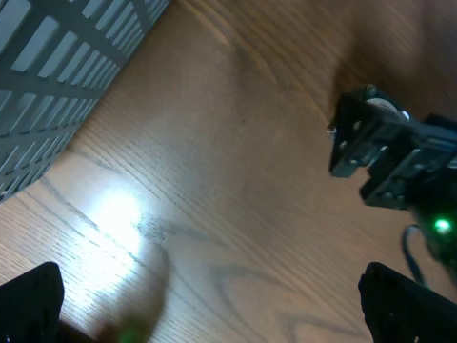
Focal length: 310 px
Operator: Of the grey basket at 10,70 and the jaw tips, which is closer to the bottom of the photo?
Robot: The jaw tips
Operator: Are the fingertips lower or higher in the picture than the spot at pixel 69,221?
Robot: Lower
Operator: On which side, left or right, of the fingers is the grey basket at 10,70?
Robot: Left
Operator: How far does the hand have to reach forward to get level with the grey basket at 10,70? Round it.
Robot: 6 cm
